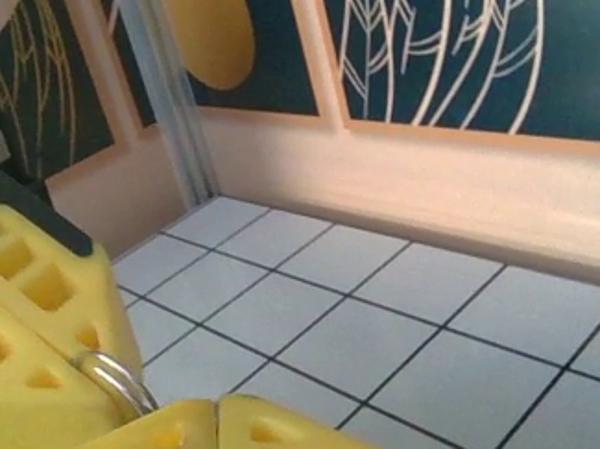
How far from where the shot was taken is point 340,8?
2.253ft

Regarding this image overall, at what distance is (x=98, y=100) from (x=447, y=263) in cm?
45.5

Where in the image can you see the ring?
(111,377)

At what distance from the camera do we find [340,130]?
76.9cm

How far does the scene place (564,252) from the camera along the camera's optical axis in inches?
25.80

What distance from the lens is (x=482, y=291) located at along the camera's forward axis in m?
0.644

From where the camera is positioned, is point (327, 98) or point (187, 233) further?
point (187, 233)

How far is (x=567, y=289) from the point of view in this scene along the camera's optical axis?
619 millimetres

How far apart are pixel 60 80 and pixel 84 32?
0.065 metres

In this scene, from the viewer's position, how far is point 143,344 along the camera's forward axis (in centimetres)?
68.4

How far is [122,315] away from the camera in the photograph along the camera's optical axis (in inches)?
5.92

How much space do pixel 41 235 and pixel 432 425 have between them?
418mm

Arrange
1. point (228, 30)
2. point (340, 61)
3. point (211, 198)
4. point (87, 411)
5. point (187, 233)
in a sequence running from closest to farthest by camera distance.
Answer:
point (87, 411), point (340, 61), point (228, 30), point (187, 233), point (211, 198)

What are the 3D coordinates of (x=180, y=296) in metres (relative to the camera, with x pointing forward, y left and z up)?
(0.744, 0.123, -0.073)

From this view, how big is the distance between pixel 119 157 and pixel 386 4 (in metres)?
0.408

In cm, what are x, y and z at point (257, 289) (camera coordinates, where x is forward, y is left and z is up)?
(72.6, 4.3, -6.3)

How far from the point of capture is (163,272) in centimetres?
80.0

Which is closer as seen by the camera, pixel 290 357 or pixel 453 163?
pixel 290 357
